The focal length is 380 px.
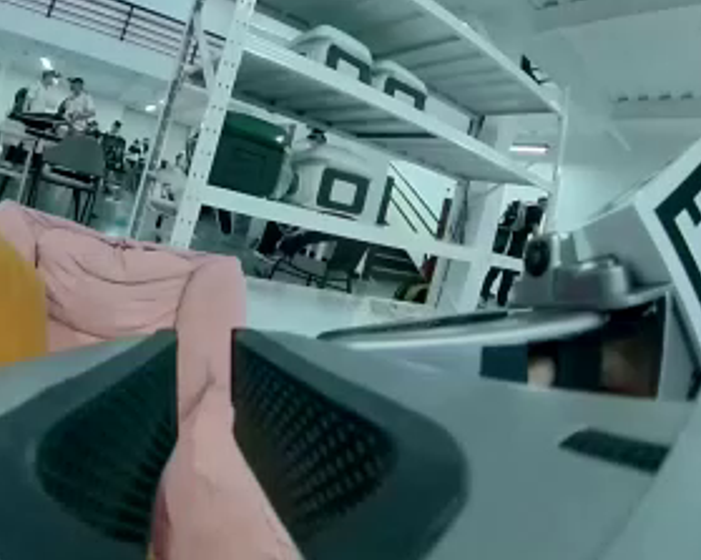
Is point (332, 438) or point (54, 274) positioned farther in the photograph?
point (54, 274)

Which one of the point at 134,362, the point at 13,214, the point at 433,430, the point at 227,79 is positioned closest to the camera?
the point at 433,430

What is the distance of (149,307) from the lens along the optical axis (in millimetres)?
805

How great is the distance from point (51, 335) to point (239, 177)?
0.682 metres

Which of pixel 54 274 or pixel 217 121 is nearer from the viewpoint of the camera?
pixel 54 274

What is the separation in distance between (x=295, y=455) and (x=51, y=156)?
2714 millimetres

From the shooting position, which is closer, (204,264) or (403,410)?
(403,410)

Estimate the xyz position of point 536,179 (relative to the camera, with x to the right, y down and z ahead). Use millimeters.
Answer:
(932, -432, 1899)

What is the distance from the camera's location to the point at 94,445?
0.242ft

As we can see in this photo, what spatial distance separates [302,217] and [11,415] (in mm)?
1036

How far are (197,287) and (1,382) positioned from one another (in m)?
0.858

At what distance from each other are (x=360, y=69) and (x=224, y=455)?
4.087ft

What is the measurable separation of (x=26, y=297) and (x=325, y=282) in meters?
1.791

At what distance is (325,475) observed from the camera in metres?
0.085

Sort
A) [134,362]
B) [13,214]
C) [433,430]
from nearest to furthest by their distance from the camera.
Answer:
[433,430], [134,362], [13,214]

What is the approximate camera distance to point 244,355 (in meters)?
0.110

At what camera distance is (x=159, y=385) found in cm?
10.1

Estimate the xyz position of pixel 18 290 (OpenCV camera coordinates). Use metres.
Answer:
(-0.508, 0.057, 0.466)

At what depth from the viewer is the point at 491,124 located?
2.390 metres

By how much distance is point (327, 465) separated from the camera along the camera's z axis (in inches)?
3.29

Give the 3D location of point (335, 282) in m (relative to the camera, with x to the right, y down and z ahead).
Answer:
(-0.085, 0.016, 2.317)

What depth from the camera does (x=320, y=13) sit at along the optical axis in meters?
1.346

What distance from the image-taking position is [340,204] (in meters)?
1.385
